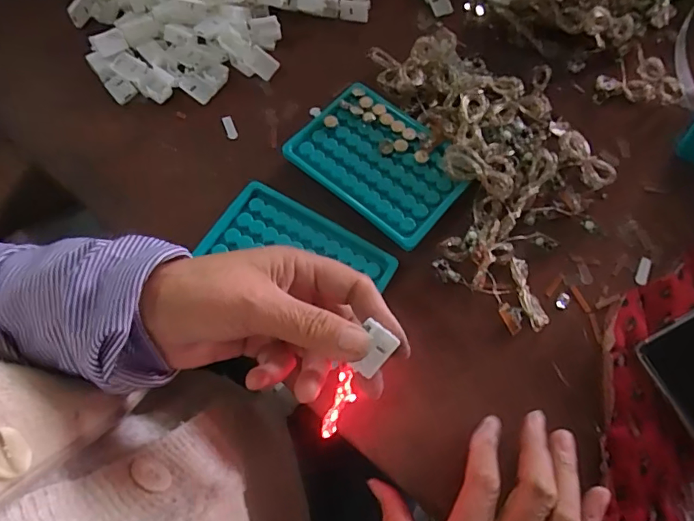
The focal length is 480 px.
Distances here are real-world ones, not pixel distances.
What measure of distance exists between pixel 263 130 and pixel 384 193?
121mm

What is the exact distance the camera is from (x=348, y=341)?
0.243 meters

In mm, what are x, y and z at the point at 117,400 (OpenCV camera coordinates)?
(-143, 87, 297)

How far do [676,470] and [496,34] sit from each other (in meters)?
0.385

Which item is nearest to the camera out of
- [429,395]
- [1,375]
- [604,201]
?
[1,375]

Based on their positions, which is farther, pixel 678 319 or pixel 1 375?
pixel 678 319

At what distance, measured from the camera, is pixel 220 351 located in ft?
0.947

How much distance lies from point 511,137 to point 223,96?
249 millimetres

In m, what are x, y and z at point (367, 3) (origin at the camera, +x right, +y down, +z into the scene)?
(0.020, -0.247, 0.462)

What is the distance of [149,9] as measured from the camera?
1.393 ft

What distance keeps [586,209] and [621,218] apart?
3.3cm

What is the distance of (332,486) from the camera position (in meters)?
0.437

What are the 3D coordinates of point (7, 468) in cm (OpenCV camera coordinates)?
(-14.4, 8.8, 20.4)

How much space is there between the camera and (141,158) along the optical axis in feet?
1.338

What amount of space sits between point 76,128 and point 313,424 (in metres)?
0.337

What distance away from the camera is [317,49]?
44.5cm

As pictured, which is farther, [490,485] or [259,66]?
[259,66]

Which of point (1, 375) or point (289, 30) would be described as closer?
point (1, 375)

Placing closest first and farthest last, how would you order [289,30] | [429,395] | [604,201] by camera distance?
1. [429,395]
2. [604,201]
3. [289,30]

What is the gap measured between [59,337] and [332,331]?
0.137 m

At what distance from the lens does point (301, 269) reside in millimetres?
273

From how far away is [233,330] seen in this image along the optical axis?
244 millimetres

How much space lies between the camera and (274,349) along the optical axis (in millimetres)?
296
